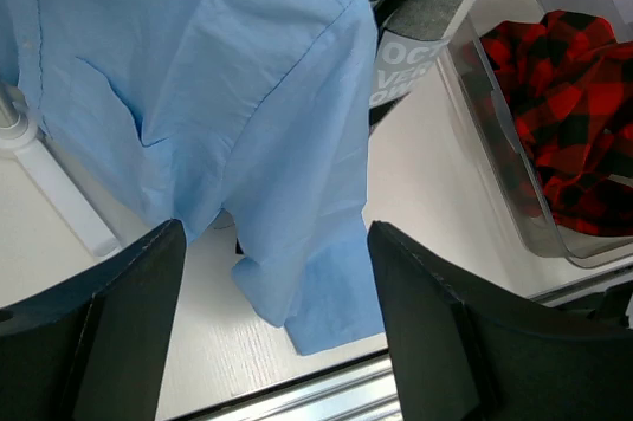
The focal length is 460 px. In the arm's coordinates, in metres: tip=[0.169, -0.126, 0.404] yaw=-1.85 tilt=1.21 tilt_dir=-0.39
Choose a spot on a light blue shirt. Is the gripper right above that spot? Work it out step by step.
Light blue shirt: pixel (186, 38)
Where the gripper would land: (183, 303)
Error right in the image ≈ -0.033 m
Error up in the image ≈ 0.110 m
Image right, in the arm's axes = (cos(yaw), sin(yaw)) = (cos(-1.85), sin(-1.85)) = (-0.276, -0.961)
Image up, in the arm's axes = (-sin(yaw), cos(yaw)) = (0.961, -0.276)
Move = error right × image right + error up × image up = -0.033 × (-0.276, -0.961) + 0.110 × (0.961, -0.276) = (0.115, 0.001) m
Goal = tip + move = (0.169, -0.126) + (0.115, 0.001) = (0.284, -0.125) m
Distance to move = √(0.115² + 0.001²) = 0.115 m
Lined up (within 0.02 m)? 0.115 ≥ 0.02, so no
